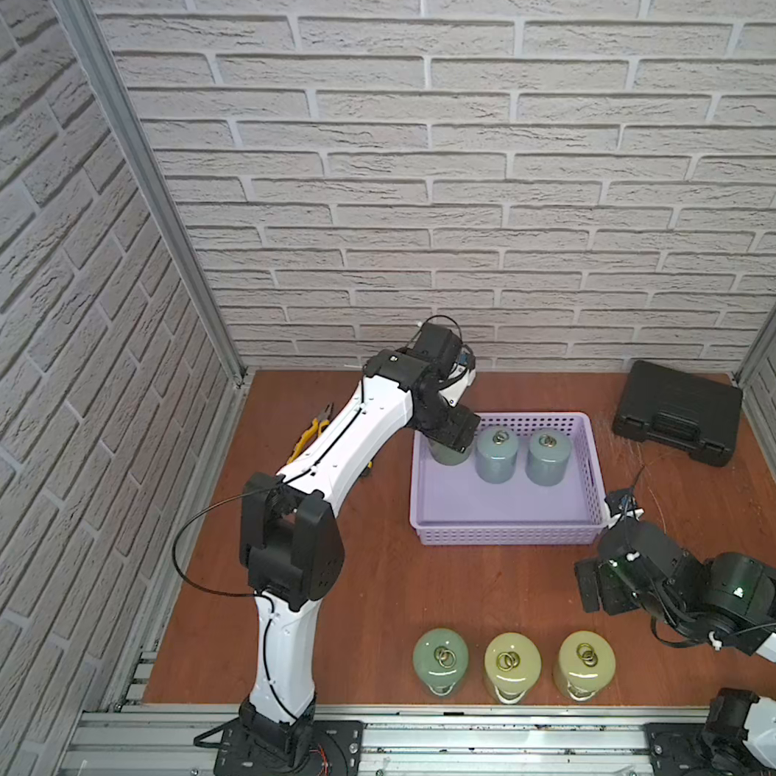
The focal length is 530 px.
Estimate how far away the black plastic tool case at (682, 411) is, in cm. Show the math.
Physical size ≈ 24.2 cm
Edge pixels: (625, 392), (738, 430)
Size in the image = sqrt((738 - 625)^2 + (430 - 392)^2) = 119 px
Distance from the camera = focal length * physical size / size in the image = 530 * 24.2 / 119 = 107.8 cm
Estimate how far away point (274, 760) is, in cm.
68.9
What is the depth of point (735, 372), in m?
1.258
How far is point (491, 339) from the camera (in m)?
1.209
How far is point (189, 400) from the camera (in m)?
1.074
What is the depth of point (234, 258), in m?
1.042
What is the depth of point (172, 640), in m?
0.852
